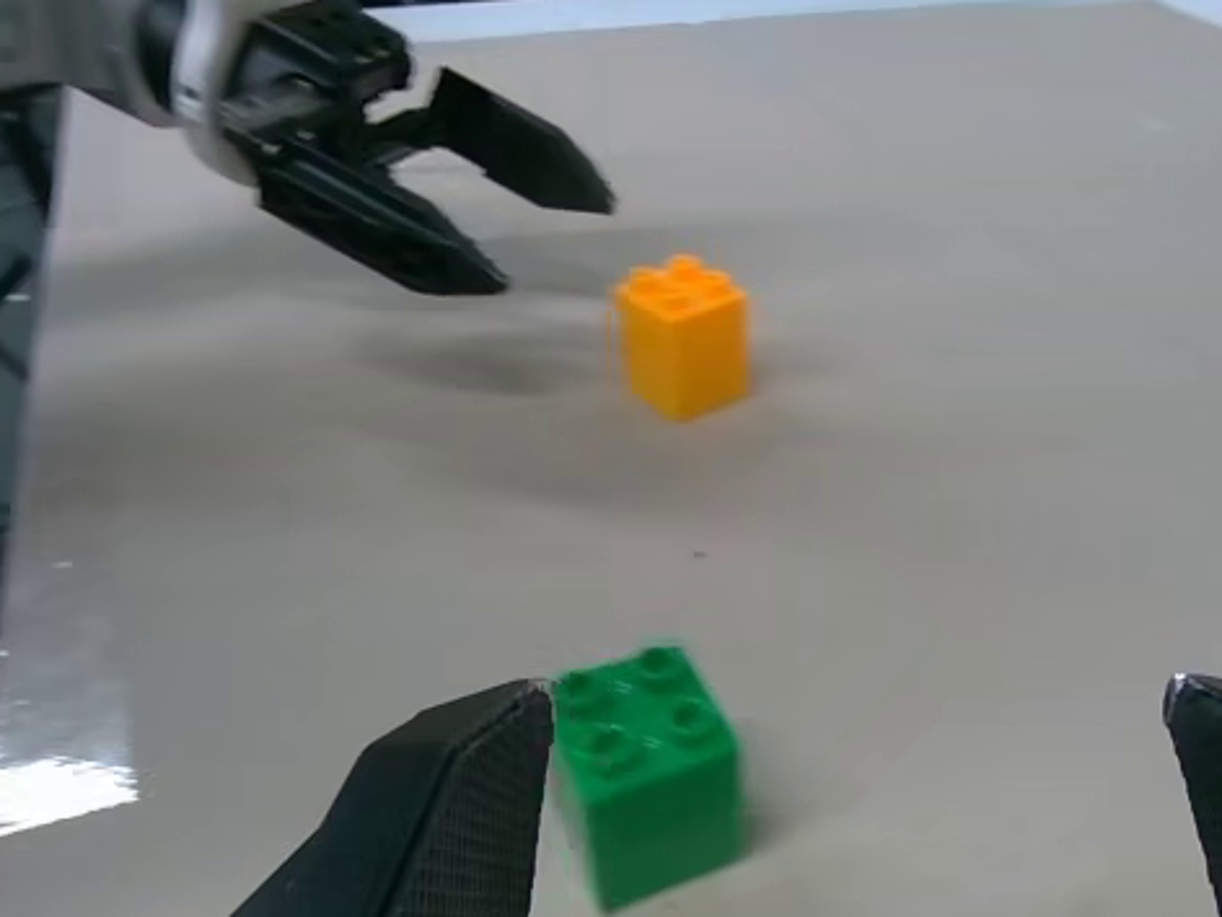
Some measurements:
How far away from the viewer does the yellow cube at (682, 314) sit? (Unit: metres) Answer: 0.311 m
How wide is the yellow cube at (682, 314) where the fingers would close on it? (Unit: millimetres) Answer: 40 mm
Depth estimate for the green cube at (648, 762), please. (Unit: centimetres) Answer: 18.3 cm
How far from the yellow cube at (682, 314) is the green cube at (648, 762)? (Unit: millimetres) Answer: 173 mm
